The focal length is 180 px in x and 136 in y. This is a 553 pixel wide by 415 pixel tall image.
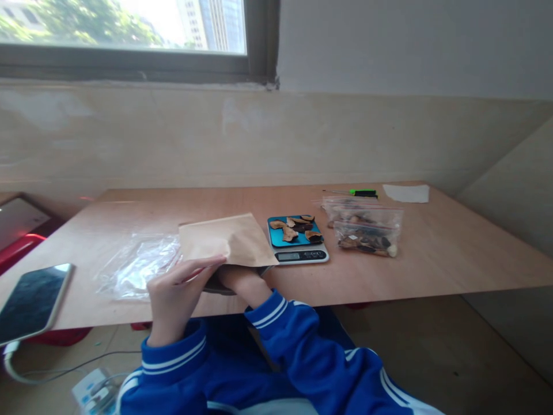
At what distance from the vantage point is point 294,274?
0.39m

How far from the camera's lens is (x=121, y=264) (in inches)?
15.58

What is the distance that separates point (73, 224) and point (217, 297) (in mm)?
497

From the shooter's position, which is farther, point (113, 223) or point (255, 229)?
point (113, 223)

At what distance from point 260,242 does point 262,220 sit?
18.4 centimetres

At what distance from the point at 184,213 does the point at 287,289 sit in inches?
16.21

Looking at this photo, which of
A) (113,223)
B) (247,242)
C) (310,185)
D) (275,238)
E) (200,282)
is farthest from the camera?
(310,185)

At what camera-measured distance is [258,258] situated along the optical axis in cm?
31.6

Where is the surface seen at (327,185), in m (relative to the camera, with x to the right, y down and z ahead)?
(0.201, -0.116, 0.724)

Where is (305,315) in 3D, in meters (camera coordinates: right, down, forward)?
(0.042, 0.208, 0.263)

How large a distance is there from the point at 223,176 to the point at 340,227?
1.504 ft

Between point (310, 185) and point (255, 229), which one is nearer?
point (255, 229)

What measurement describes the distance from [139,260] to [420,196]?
0.88m

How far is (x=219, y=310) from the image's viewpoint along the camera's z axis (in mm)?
333

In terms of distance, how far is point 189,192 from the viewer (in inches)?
26.07

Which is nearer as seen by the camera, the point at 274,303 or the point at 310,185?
the point at 274,303

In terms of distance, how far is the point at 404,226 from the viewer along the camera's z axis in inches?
20.26

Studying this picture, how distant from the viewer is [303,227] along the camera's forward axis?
462mm

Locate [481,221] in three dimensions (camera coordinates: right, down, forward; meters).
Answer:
(0.632, 0.058, 0.559)

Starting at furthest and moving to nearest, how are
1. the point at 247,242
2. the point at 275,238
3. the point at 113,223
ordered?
1. the point at 113,223
2. the point at 275,238
3. the point at 247,242

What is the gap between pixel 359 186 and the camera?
0.72 metres

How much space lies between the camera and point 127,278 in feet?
1.22

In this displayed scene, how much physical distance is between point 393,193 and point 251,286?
0.66 metres
